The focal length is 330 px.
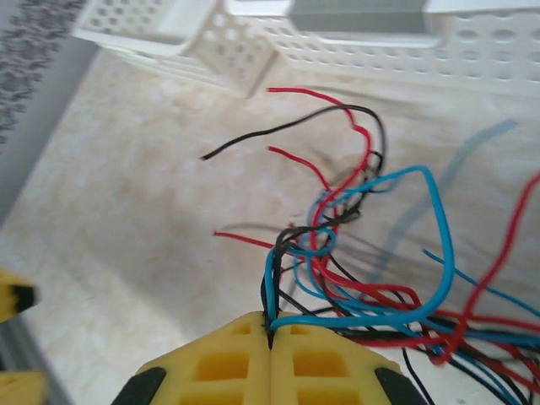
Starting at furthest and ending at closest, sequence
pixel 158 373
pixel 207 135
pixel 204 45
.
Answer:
pixel 207 135 → pixel 204 45 → pixel 158 373

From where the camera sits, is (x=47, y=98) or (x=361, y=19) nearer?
(x=361, y=19)

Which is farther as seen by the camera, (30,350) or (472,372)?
(30,350)

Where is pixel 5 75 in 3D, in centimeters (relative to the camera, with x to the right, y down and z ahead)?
(-42.0, -20.7, 52.2)

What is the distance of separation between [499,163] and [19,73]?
0.668 metres

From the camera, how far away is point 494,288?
16.4 centimetres

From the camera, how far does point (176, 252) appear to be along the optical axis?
0.958 ft

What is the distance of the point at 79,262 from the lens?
370mm

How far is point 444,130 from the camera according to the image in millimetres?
203

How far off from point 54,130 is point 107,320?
43.9 centimetres

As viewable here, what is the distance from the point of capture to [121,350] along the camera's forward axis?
28.8 centimetres

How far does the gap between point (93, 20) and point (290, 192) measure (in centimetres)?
34.7

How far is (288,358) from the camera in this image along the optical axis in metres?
0.068

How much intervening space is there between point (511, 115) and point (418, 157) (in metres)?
0.053

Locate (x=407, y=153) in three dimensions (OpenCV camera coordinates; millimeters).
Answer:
(87, -34, 211)

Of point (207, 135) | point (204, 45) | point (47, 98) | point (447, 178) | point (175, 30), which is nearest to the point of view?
point (447, 178)

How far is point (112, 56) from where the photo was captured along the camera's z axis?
0.513m

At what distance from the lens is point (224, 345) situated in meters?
0.073

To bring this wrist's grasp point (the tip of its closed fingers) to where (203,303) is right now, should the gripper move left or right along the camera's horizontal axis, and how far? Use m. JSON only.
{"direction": "left", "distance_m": 0.052}

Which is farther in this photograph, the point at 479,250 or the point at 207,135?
the point at 207,135

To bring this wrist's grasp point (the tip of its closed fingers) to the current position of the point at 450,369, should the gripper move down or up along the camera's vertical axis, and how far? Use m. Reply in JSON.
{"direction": "down", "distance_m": 0.046}

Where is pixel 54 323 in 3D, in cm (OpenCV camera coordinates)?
(-23.4, 12.7, 35.6)

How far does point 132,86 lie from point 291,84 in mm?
264

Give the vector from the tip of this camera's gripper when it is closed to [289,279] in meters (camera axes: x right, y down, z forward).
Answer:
(0.013, 0.015, 0.132)

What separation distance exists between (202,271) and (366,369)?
0.220 meters

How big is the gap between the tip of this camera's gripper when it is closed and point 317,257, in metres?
0.121

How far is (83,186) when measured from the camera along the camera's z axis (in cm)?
42.4
